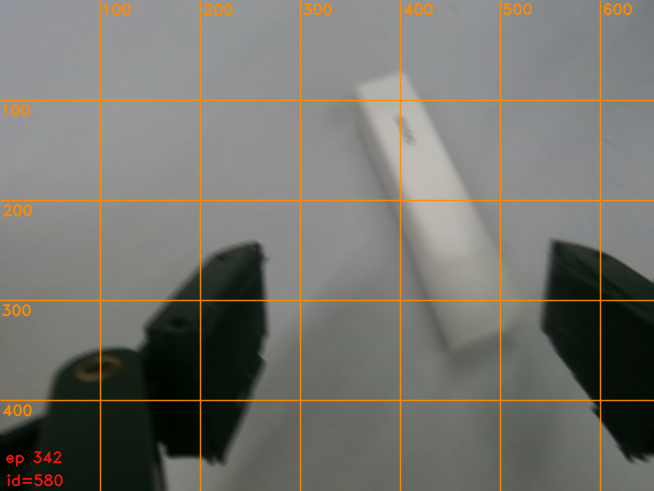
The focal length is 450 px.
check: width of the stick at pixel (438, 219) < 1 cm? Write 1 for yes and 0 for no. 0
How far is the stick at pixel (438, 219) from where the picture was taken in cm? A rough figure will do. Estimated at 13 cm.
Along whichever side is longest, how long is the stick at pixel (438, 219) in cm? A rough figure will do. It comes to about 9 cm.
